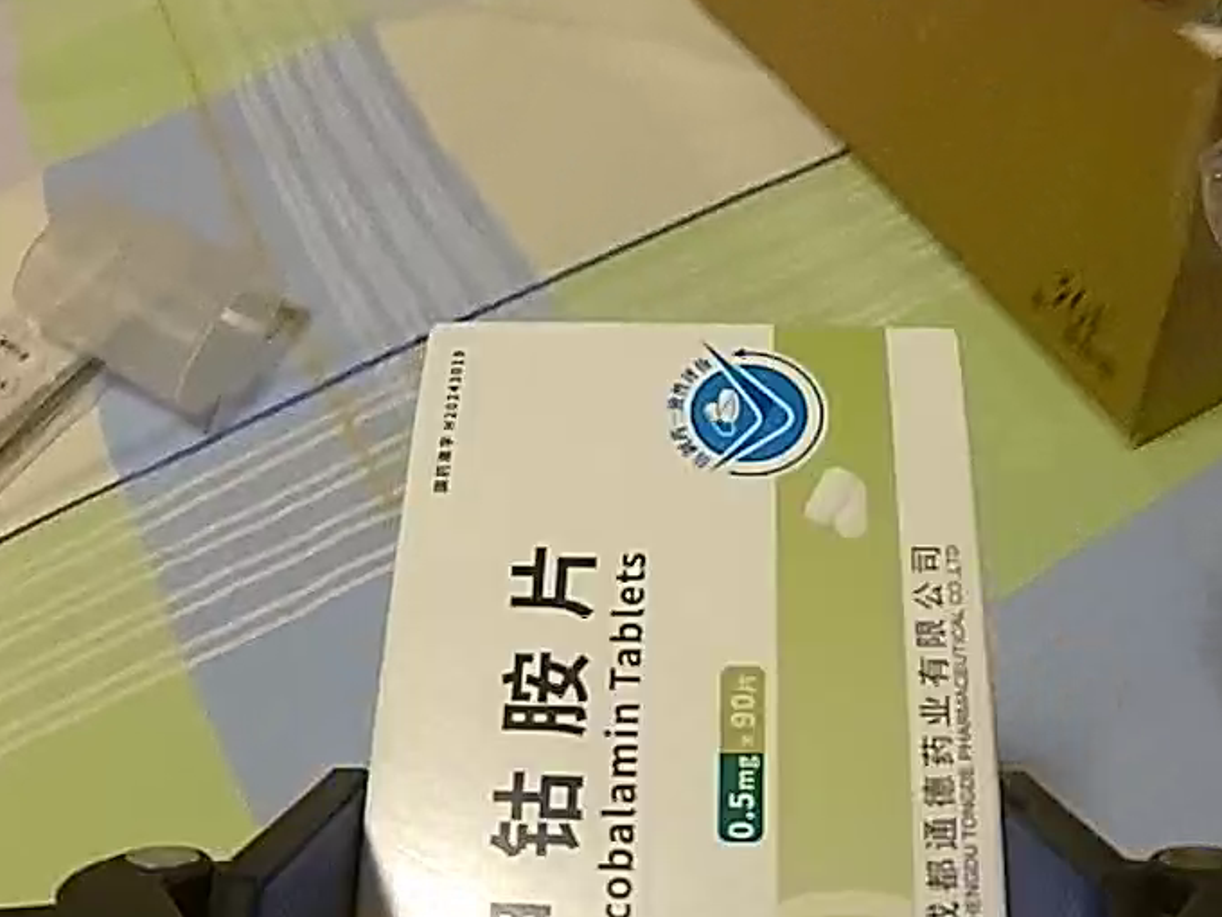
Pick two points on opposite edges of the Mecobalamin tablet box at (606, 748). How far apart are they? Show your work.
True size ≈ 6.7 cm
Endpoints: (372, 743), (993, 757)
Apparent size = sqrt((993 - 372)^2 + (757 - 743)^2) = 621 px
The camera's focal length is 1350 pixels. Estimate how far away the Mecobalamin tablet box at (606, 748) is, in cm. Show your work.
Depth = focal length * true size / apparent size = 1350 * 6.7 / 621 = 14.6 cm
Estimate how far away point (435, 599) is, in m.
0.151
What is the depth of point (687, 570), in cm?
15.2
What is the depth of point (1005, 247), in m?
0.382
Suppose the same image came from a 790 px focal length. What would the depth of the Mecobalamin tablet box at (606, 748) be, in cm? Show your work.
Depth = focal length * true size / apparent size = 790 * 6.7 / 621 = 8.5 cm
